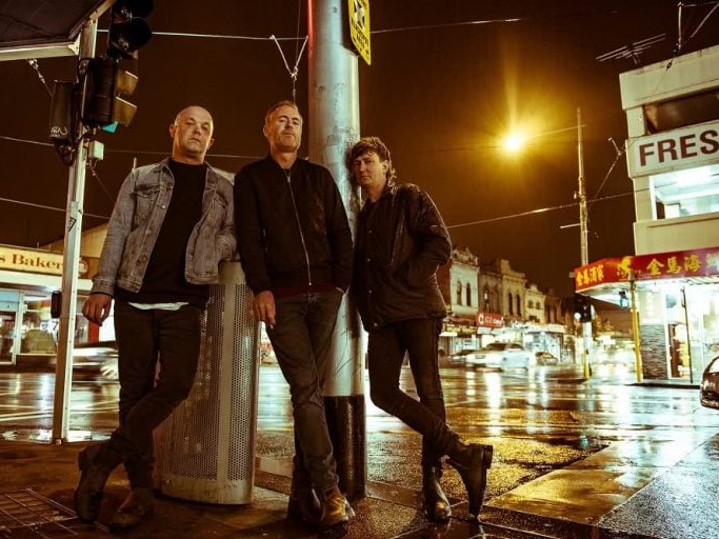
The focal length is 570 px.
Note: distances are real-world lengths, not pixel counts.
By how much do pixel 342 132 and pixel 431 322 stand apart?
4.48 ft

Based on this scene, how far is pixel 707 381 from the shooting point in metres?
7.41

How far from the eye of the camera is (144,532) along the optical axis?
8.70 ft

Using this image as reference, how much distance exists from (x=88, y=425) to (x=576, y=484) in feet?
19.3

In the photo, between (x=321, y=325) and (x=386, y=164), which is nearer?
(x=321, y=325)

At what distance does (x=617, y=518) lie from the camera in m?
2.93

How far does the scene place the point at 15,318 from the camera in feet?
86.1

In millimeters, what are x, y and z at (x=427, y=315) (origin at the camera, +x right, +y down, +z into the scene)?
(381, 255, 3192)

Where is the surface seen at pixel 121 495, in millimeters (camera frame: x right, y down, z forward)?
(-1396, 1323, 3324)

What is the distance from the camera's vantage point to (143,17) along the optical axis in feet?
19.7

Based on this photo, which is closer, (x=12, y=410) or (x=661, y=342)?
(x=12, y=410)

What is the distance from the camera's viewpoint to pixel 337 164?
362 cm

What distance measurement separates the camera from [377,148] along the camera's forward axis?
349cm

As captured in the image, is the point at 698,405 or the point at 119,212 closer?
the point at 119,212

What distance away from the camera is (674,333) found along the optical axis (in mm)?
20968

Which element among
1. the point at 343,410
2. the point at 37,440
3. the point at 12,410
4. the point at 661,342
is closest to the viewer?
the point at 343,410

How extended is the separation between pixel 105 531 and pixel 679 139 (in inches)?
835

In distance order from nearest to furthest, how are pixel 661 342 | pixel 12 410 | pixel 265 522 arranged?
pixel 265 522 → pixel 12 410 → pixel 661 342

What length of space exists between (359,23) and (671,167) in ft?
61.1

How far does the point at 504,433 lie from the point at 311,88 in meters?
4.51

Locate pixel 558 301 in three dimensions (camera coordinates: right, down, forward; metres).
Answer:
(24.82, 4.00, 71.66)

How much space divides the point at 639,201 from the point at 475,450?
64.1 ft

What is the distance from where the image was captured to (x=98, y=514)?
111 inches
